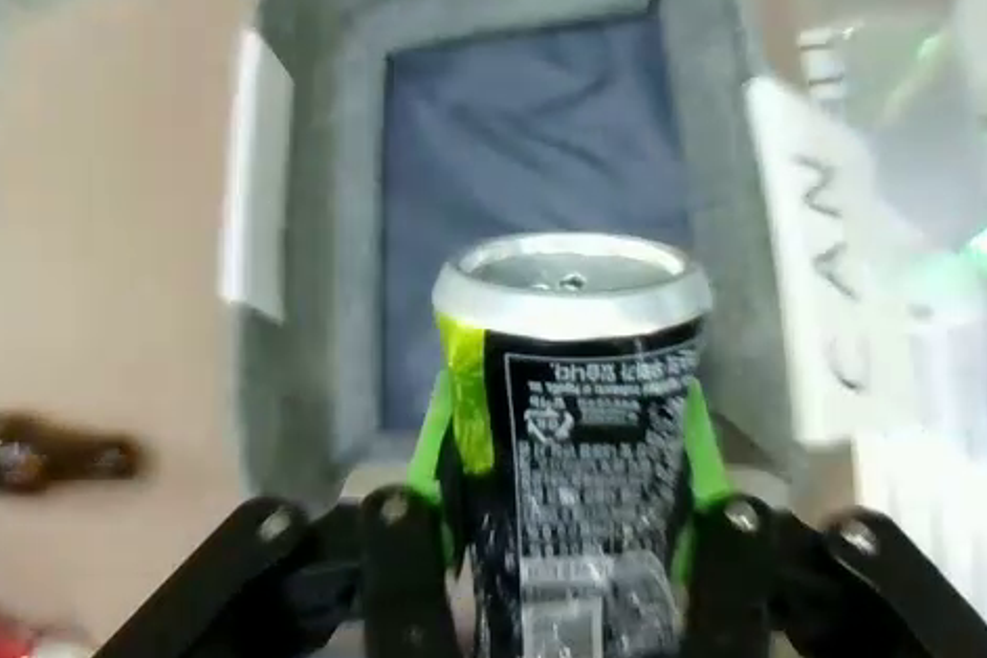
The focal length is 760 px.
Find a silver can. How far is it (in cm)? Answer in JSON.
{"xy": [571, 327], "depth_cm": 11.6}
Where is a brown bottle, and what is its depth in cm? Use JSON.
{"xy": [15, 453], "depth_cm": 33.4}
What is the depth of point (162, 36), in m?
0.411
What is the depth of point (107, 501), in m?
0.330
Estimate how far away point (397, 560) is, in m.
0.099
